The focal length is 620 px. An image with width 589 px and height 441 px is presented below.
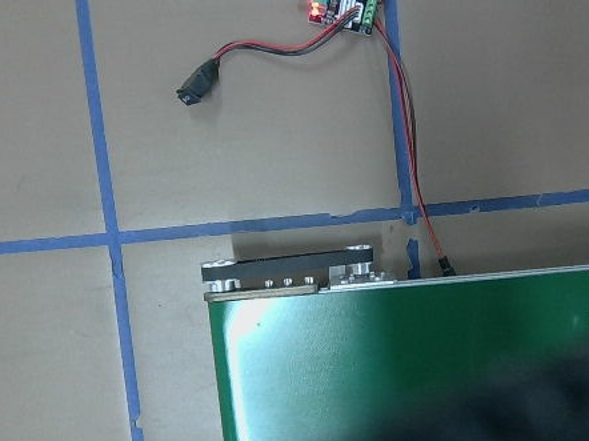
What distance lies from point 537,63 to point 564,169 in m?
0.085

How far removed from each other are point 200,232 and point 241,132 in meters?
0.086

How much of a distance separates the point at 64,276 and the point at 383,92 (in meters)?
0.296

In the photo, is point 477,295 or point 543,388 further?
point 477,295

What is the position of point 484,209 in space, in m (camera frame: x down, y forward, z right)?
(-0.009, 0.482, 0.151)

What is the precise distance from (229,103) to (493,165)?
0.214 metres

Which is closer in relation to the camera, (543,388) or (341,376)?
(543,388)

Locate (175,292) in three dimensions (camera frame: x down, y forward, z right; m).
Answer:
(0.059, 0.509, -0.097)

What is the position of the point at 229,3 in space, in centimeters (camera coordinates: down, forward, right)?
(-16.8, 49.6, -4.9)

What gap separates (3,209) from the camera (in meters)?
0.521

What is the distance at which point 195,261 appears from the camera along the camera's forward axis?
0.506 m

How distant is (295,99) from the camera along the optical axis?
1.620ft

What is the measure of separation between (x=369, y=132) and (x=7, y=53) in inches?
11.52

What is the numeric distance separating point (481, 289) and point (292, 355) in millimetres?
139

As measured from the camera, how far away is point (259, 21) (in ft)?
1.621

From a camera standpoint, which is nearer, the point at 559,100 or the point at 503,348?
the point at 503,348

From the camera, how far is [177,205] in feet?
1.661

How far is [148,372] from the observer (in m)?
0.514

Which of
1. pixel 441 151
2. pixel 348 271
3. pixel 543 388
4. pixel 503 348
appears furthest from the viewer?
pixel 441 151

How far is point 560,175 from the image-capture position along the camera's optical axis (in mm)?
475

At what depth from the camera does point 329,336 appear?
1.403ft

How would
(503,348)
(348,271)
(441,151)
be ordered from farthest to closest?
(441,151) → (348,271) → (503,348)

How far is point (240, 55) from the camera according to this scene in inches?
19.55
